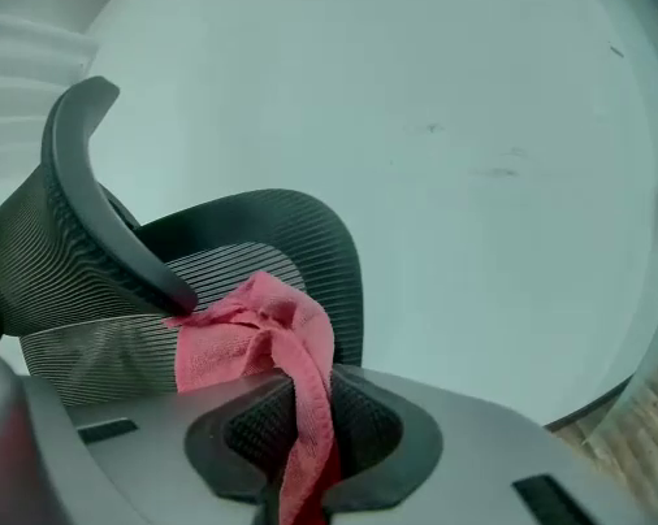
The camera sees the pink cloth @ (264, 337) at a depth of 10 centimeters.
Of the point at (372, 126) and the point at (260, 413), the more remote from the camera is the point at (372, 126).
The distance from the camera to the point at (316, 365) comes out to 9 centimeters.
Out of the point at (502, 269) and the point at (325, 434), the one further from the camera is the point at (502, 269).
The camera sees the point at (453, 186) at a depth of 25 centimeters.
